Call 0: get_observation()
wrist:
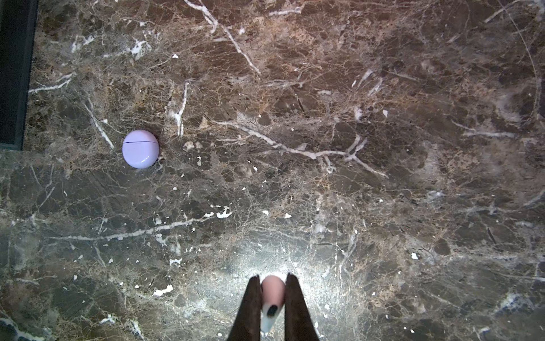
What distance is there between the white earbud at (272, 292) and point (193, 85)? about 10.6 inches
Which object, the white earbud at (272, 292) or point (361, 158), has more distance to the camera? point (361, 158)
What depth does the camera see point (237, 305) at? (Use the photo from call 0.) about 9.9 inches
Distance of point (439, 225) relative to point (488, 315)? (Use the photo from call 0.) about 3.9 inches
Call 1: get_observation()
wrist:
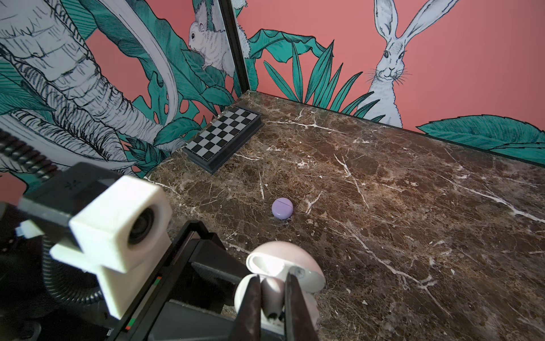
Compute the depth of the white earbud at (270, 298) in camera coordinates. about 3.0 inches
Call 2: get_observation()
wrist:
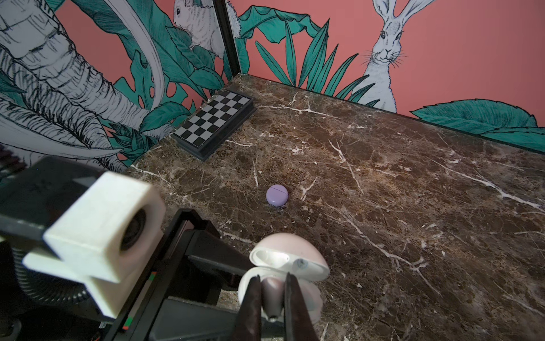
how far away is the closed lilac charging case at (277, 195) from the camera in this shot about 16.6 inches
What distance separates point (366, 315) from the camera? about 12.1 inches
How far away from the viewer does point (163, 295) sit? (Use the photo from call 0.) about 10.6 inches
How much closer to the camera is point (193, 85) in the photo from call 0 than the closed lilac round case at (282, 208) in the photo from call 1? 6.4 inches
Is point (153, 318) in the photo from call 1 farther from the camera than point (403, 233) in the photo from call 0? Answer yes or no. no
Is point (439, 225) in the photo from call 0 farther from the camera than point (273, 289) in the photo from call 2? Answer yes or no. yes
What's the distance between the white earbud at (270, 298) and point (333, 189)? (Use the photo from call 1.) about 16.5 inches
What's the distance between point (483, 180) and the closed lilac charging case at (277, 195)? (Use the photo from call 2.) about 17.5 inches
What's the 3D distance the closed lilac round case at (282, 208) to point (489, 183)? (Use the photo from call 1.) about 18.0 inches
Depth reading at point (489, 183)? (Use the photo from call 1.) about 16.5 inches
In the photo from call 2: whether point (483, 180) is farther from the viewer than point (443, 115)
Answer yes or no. no
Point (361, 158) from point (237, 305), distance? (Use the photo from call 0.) about 9.3 inches
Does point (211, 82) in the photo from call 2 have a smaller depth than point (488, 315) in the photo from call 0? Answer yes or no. no
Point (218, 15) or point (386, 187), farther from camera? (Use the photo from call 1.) point (218, 15)
